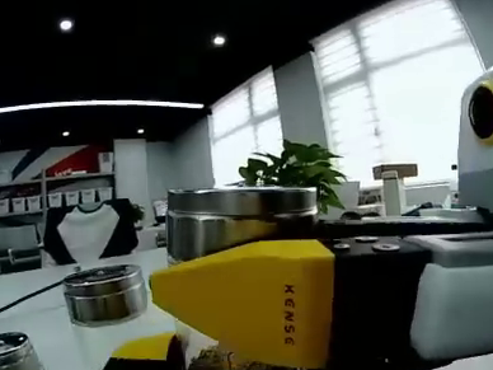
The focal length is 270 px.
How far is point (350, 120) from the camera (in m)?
2.37
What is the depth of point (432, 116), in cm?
170.5
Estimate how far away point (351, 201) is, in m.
1.34
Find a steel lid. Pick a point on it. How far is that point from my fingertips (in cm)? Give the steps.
Where the fingertips would meet: pixel (242, 319), depth ~ 12.4 cm
Steel lid: pixel (242, 219), depth ~ 7.0 cm
Ahead = object depth - fingertip depth = 7.0 - 12.4 = -5.4 cm
Right of the fingertips ~ 0.1 cm
Down from the fingertips ~ -5.0 cm
Total distance = sqrt(ahead**2 + right**2 + down**2) = sqrt((-5.4)**2 + 0.1**2 + (-5.0)**2) = 7.4 cm
